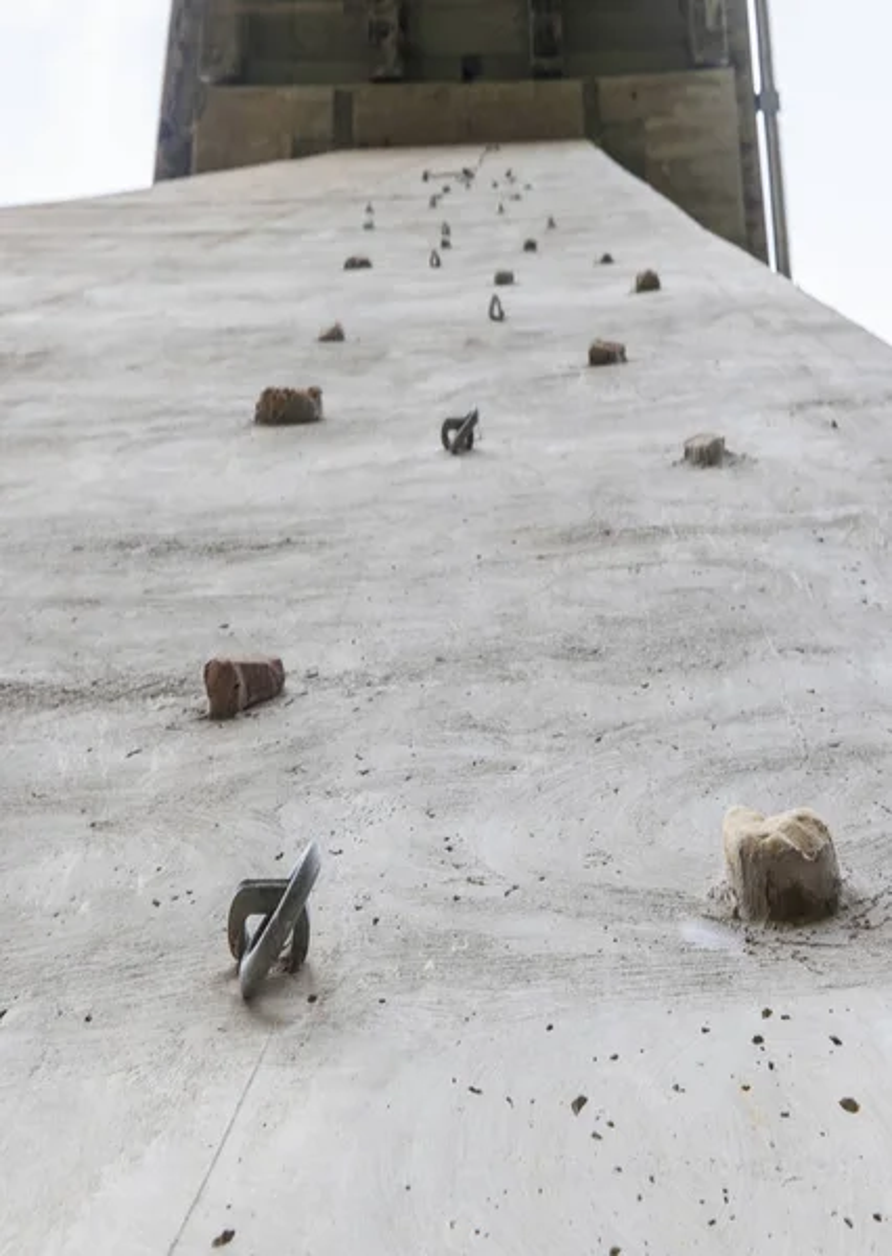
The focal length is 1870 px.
The segment joining the spot at pixel (352, 823) and the beige climbing hold @ (782, 865) has a length of 27.5 cm.
The spot at pixel (65, 683) and the spot at pixel (38, 882) differ in depth, and the closer of them is the spot at pixel (38, 882).
Of the spot at pixel (424, 706) and the beige climbing hold @ (782, 865), the shallower in depth is the beige climbing hold @ (782, 865).
As far as I can tell, the spot at pixel (352, 823) is 116.4 cm from the camera.
distance from the spot at pixel (38, 882) to the spot at pixel (65, 683) is roughly 28.3 cm
